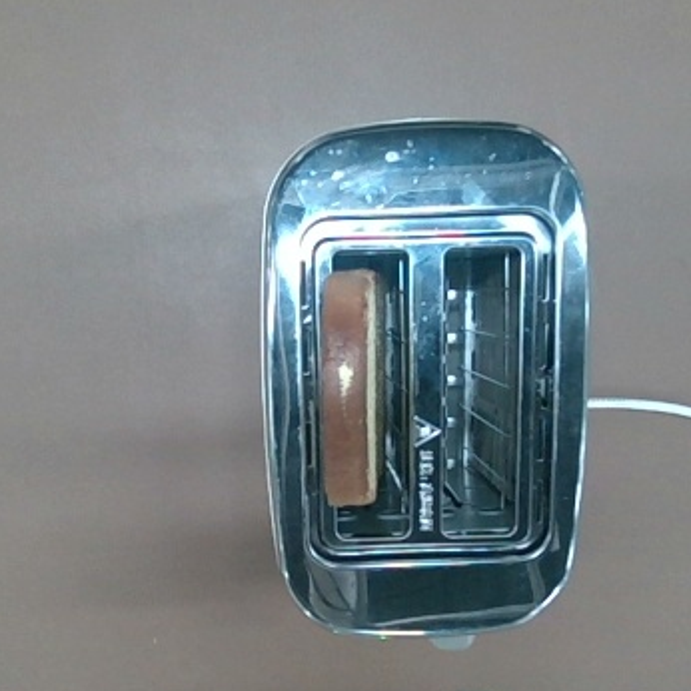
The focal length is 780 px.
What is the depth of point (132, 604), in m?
0.581
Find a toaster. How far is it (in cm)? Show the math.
Location: (428, 282)
Opposite edges: (419, 633), (429, 122)
Size in the image = √((429 − 419)² + (633 − 122)²) = 511 px
Physical size ≈ 24.4 cm
Depth = focal length × physical size ÷ size in the image = 780 × 24.4 ÷ 511 = 37.2 cm
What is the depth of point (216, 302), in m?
0.542
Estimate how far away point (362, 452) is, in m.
0.327
